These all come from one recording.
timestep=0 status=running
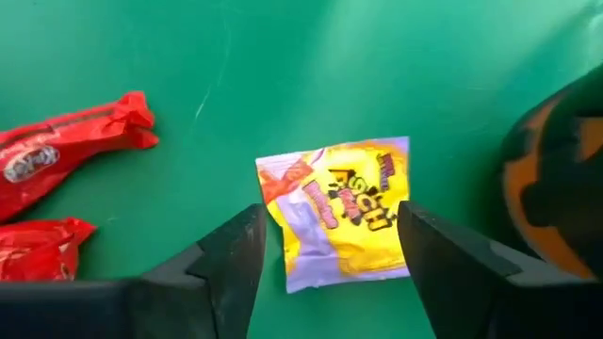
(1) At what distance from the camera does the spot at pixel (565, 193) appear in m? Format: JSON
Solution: {"result_m": 0.118}
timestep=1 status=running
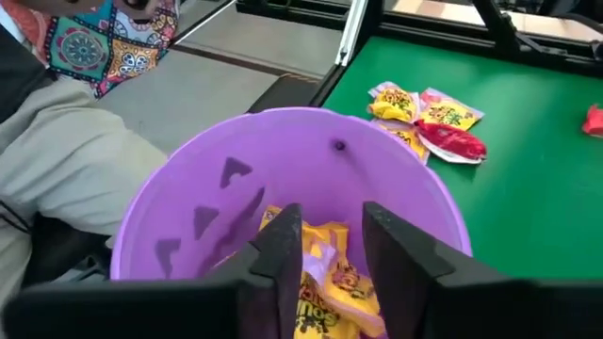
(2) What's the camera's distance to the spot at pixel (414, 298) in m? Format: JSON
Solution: {"result_m": 0.068}
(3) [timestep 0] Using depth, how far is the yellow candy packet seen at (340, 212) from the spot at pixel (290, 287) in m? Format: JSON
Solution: {"result_m": 0.038}
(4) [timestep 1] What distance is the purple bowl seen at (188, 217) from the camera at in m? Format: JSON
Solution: {"result_m": 0.212}
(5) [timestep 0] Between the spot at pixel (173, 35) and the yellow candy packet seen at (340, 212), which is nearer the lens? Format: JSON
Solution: {"result": "yellow candy packet seen at (340, 212)"}
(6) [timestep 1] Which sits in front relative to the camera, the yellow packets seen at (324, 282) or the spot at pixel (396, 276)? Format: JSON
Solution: {"result": "spot at pixel (396, 276)"}
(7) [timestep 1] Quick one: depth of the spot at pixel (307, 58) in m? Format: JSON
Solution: {"result_m": 1.957}
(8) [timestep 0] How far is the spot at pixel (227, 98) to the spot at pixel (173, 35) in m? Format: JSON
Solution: {"result_m": 0.047}
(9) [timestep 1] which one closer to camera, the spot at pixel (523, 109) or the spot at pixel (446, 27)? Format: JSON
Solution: {"result": "spot at pixel (523, 109)"}
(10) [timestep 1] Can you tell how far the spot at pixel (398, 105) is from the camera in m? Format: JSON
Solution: {"result_m": 0.379}
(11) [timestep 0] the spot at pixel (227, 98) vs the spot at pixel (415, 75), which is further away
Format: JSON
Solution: {"result": "spot at pixel (415, 75)"}
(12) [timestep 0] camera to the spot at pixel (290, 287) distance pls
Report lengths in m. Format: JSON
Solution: {"result_m": 0.128}
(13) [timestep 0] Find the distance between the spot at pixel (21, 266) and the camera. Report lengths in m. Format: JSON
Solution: {"result_m": 0.103}
